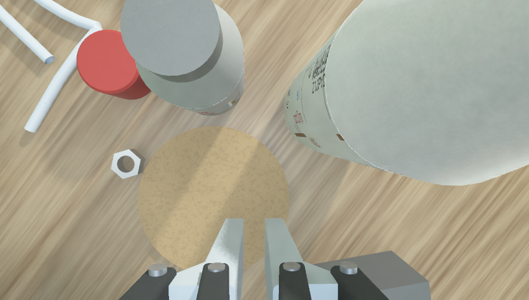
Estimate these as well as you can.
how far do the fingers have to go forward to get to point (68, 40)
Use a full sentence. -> Ignoring sideways offset, point (68, 40) is ahead of the fingertips along the gripper's pointing direction by 60 mm.
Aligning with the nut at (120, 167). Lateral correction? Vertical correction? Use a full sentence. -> To center the nut at (120, 167) on the tool axis, the gripper moves 82 mm left and 28 mm up.
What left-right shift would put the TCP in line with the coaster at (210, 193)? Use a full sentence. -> With respect to the gripper tips, the lateral displacement of the coaster at (210, 193) is 28 mm left.
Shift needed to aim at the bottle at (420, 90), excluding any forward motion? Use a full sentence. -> Aiming the tool tip at the bottle at (420, 90) without moving forward requires 31 mm right and 57 mm up.
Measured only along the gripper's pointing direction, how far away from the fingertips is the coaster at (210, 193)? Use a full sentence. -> The axial distance from the jaws to the coaster at (210, 193) is 58 mm.
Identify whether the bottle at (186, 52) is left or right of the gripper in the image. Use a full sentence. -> Horizontally, the bottle at (186, 52) is offset from the gripper to the left.
